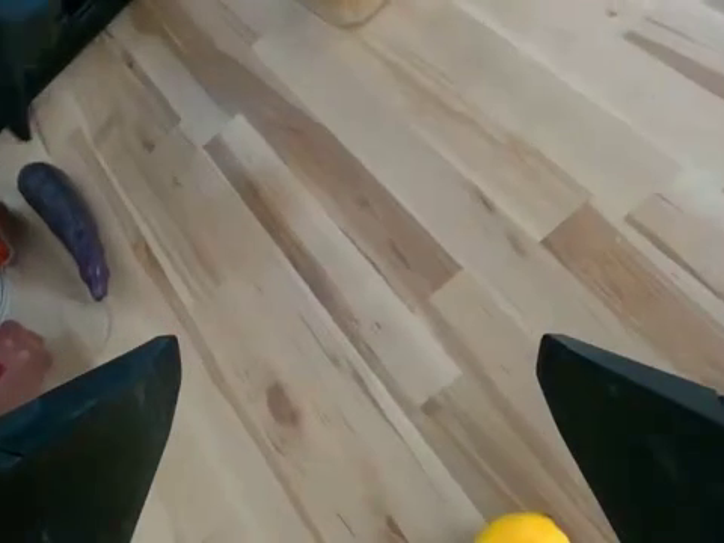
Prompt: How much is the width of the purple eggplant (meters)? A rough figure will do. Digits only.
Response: 0.03

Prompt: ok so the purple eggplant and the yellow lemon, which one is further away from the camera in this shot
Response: purple eggplant

